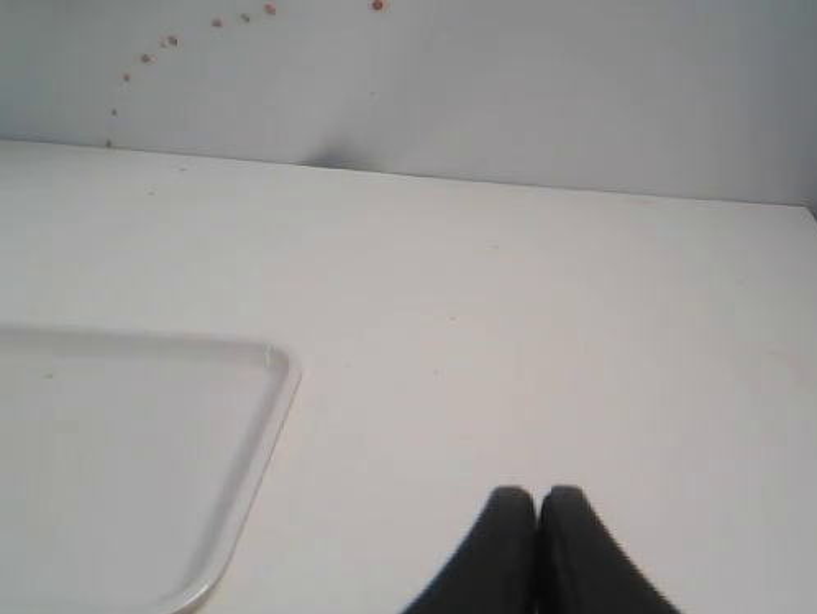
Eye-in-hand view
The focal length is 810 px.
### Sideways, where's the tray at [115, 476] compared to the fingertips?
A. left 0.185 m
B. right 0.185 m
A.

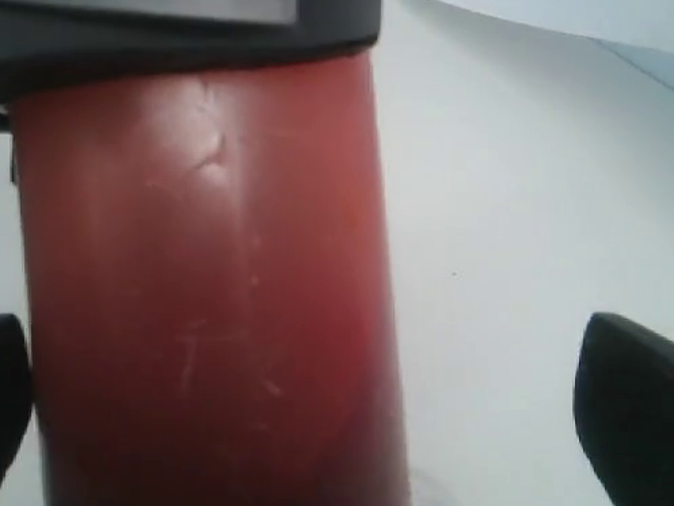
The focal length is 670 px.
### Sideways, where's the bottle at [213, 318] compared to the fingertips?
Left 0.012 m

